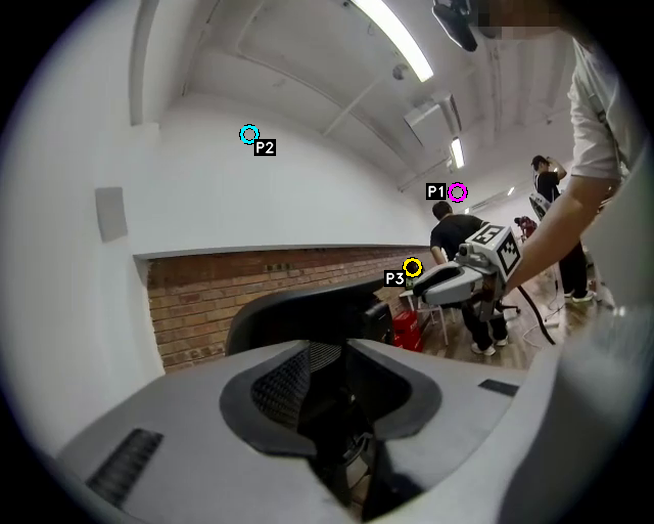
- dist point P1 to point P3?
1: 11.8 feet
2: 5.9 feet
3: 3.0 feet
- 1: 11.8 feet
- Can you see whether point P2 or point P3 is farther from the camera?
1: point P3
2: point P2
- 1: point P3
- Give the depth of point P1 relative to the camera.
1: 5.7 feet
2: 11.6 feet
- 2: 11.6 feet
